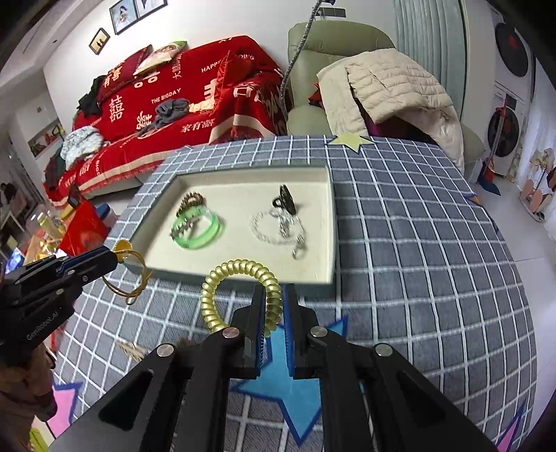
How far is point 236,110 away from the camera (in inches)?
33.60

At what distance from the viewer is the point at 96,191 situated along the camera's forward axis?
1.42 meters

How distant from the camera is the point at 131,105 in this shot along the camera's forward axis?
4.459ft

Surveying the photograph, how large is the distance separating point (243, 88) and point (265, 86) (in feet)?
0.71

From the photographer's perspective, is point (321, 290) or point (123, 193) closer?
point (321, 290)

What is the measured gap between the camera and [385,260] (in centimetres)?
23.7

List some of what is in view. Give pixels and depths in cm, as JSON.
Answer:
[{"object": "blue star", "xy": [278, 389], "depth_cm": 16.5}, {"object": "gold coil", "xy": [240, 292], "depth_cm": 24.0}]

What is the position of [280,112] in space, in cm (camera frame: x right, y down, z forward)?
(5.3, -74.3, 111.3)

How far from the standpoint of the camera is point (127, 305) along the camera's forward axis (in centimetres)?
24.6

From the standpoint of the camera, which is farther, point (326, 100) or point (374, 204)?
point (326, 100)

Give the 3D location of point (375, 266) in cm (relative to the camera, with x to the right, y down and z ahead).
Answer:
(12.4, 3.5, 23.3)

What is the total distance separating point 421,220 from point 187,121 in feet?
4.19

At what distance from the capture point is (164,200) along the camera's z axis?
359mm

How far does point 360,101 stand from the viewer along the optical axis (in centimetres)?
55.6

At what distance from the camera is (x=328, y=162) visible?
393 mm

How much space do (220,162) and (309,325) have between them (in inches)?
17.78

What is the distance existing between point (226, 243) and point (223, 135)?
0.84 m

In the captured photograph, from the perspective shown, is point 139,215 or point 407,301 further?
point 139,215
